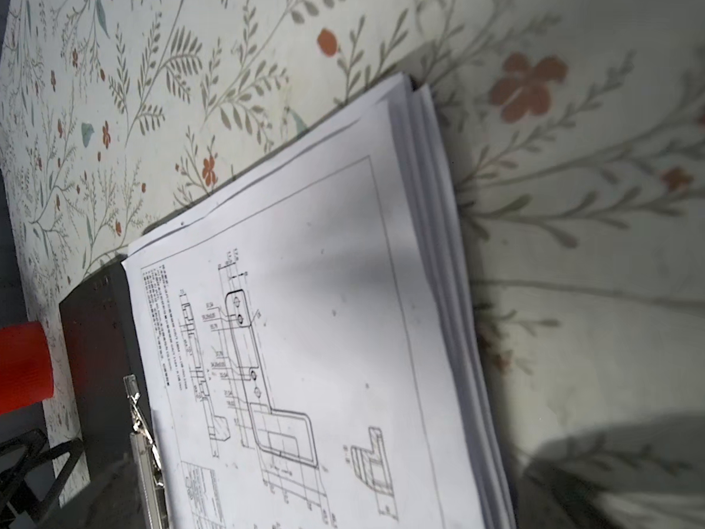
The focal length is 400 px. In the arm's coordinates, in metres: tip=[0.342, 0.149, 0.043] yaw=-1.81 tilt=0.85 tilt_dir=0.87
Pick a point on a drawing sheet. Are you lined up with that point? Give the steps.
Drawing sheet: pixel (300, 300)
Spot straight below the gripper: (395, 439)
Offset right in the image: about -0.039 m
Offset up in the image: about 0.033 m
Image right, in the arm's axes = (cos(yaw), sin(yaw)) = (cos(-1.81), sin(-1.81)) = (-0.237, -0.972)
Image up, in the arm's axes = (-sin(yaw), cos(yaw)) = (0.972, -0.237)
Move = offset right * image right + offset up * image up = -0.039 * (-0.237, -0.972) + 0.033 * (0.972, -0.237) = (0.041, 0.030) m
New position = tip + move = (0.342, 0.149) + (0.041, 0.030) = (0.383, 0.179) m
Length of the move = sqrt(0.041^2 + 0.030^2) = 0.051 m
Lined up (within 0.02 m)? 0.051 >= 0.02, so no
